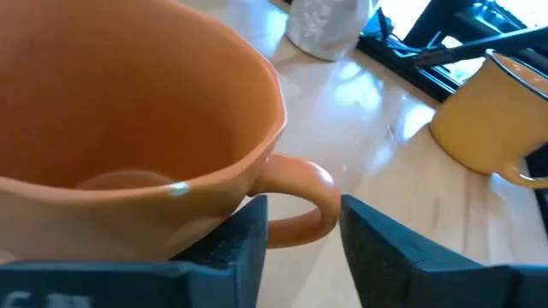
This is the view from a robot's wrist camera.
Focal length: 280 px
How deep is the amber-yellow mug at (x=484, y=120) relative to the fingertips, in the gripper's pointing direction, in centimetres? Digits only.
18.3
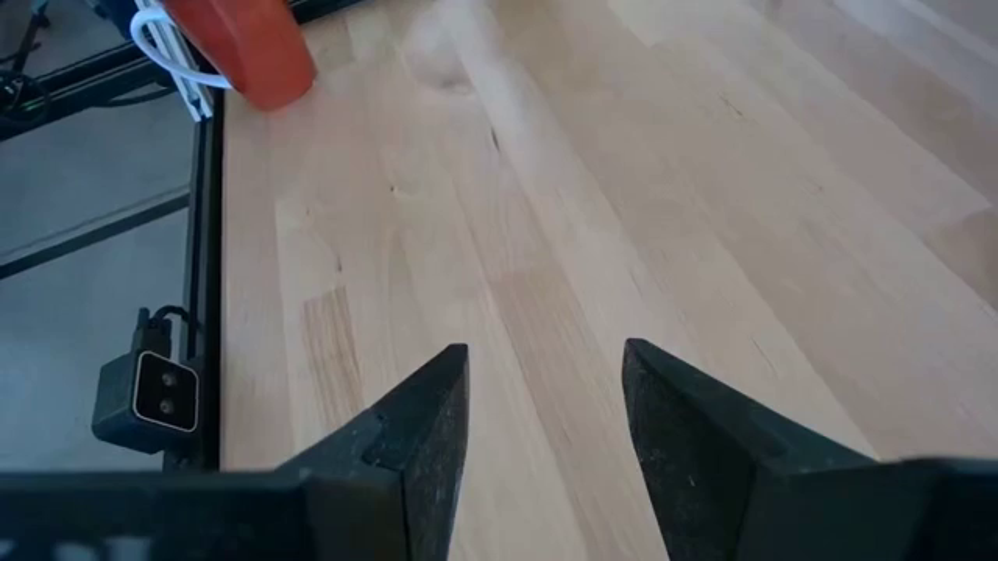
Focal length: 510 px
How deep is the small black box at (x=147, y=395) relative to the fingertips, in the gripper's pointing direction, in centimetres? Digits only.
14.5
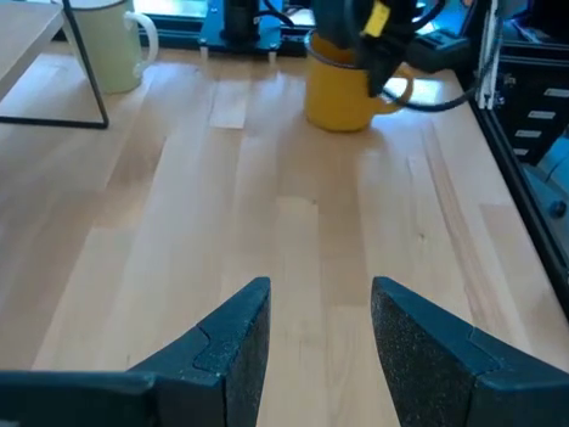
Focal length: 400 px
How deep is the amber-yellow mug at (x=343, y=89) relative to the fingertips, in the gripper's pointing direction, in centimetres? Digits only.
40.9
